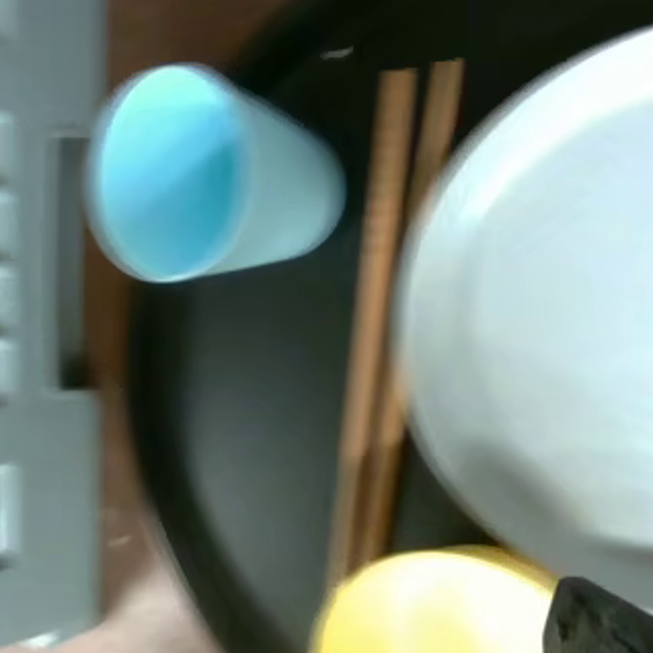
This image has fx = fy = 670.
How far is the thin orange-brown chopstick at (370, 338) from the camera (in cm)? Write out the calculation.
Actual span ≈ 22.1 cm
Endpoints: (345, 575), (399, 70)
Span in pixels = √((399 - 345)² + (575 - 70)²) = 508 px
Distance from the camera = focal length × actual span / span in pixels = 670 × 22.1 / 508 = 29.1 cm
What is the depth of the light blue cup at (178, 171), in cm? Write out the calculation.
Actual span ≈ 10.0 cm
Endpoints: (89, 189), (323, 144)
Span in pixels = √((323 - 89)² + (189 - 144)²) = 238 px
Distance from the camera = focal length × actual span / span in pixels = 670 × 10.0 / 238 = 28.2 cm
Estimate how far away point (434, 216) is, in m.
0.251
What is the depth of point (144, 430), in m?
0.372
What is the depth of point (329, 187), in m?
0.286
